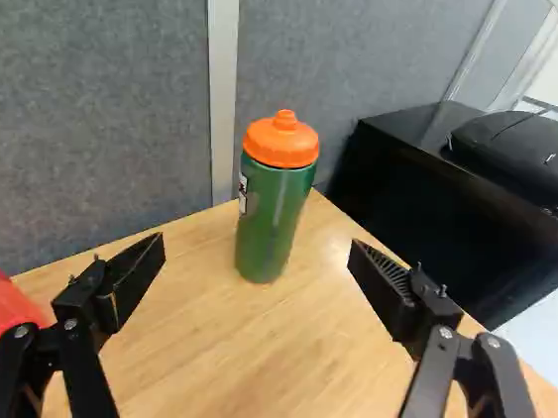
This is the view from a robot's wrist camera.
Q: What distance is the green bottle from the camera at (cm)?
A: Roughly 23.4 cm from the viewpoint.
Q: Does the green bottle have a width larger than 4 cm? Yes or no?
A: Yes.
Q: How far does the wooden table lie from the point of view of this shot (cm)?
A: About 25.3 cm.
